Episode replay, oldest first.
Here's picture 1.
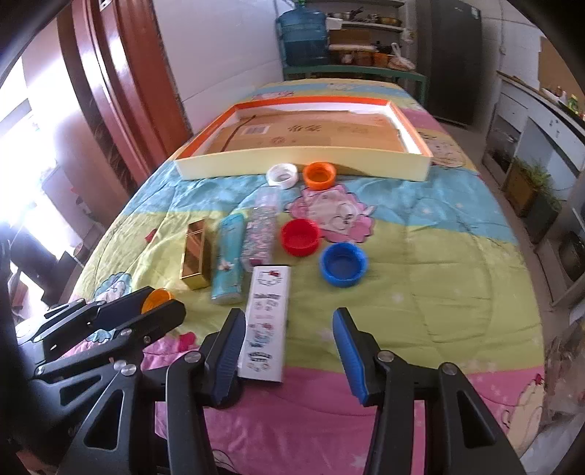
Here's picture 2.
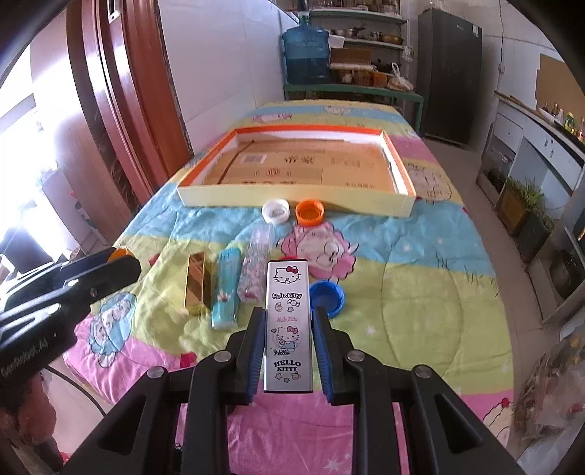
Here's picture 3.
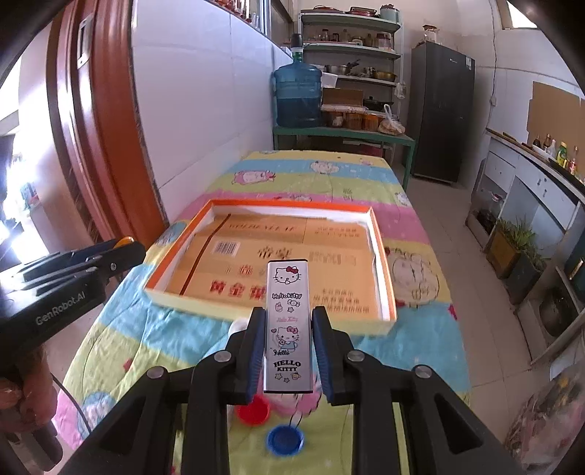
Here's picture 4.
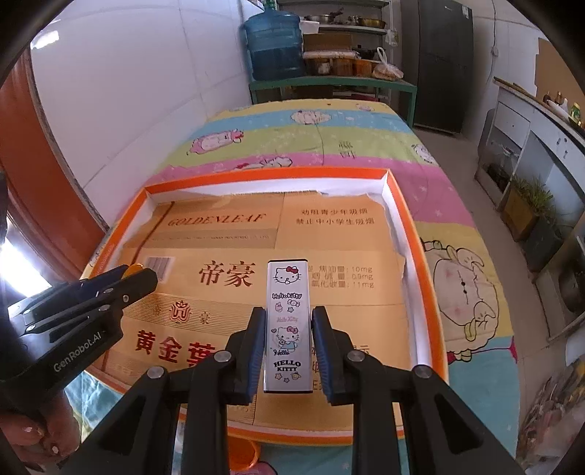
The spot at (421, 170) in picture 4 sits 264 millimetres from the camera.
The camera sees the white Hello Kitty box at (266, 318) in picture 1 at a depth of 133 millimetres.
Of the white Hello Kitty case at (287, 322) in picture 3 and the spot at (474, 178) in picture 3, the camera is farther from the spot at (474, 178) in picture 3.
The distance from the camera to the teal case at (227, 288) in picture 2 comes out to 189 millimetres.
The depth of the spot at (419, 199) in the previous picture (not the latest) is 1584 millimetres.
